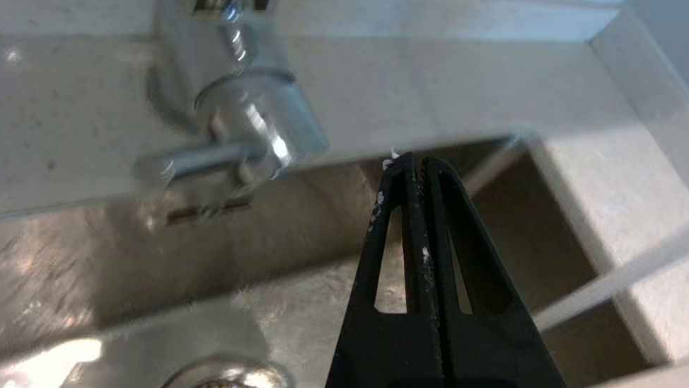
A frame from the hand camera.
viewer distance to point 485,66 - 14.5 inches
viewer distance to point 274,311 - 17.1 inches
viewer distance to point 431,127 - 12.5 inches
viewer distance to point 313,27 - 11.7 inches
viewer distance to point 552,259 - 13.7 inches
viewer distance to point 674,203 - 14.9 inches
